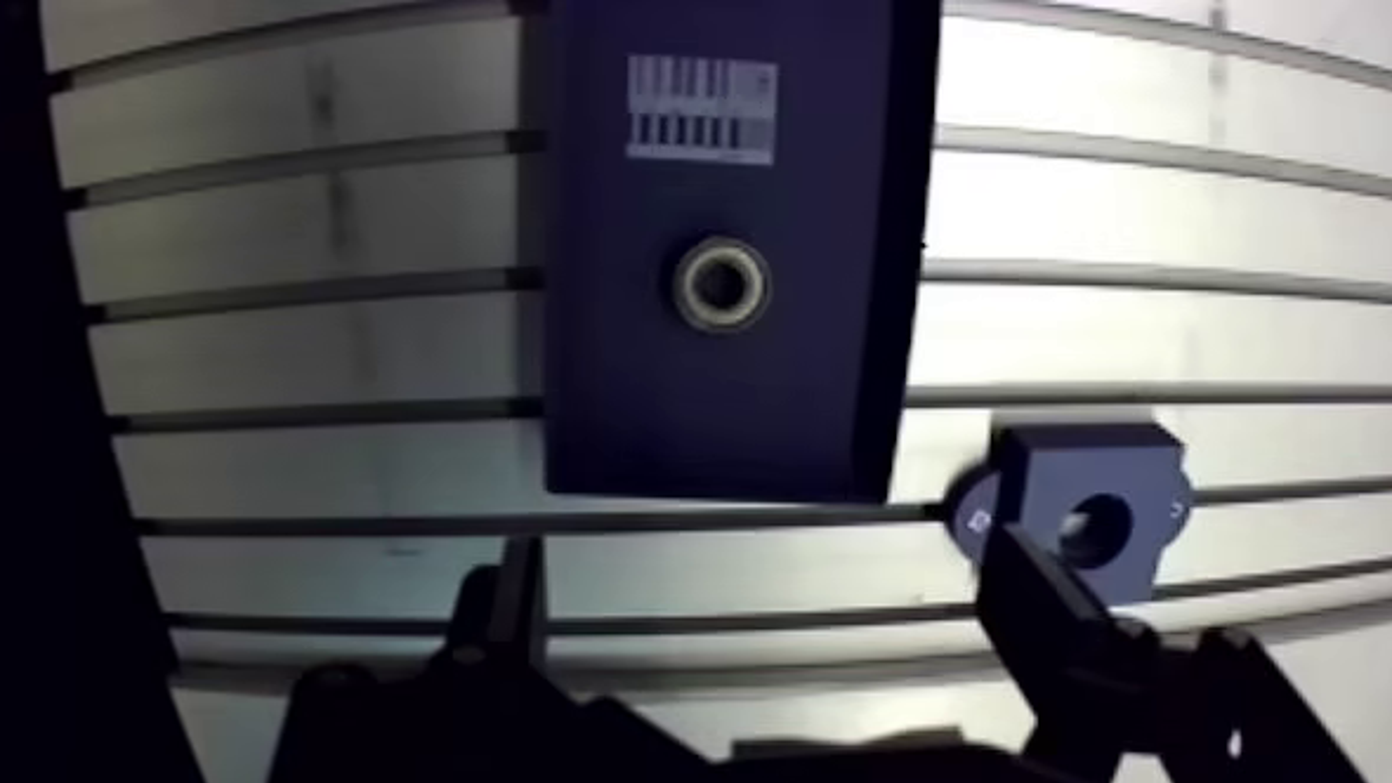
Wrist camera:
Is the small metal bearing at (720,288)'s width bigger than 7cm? no
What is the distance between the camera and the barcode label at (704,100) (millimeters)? About 291mm from the camera.
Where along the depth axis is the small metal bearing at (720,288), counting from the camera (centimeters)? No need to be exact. 31cm from the camera.
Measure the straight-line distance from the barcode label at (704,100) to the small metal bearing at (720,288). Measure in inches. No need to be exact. Straight line: 3in.
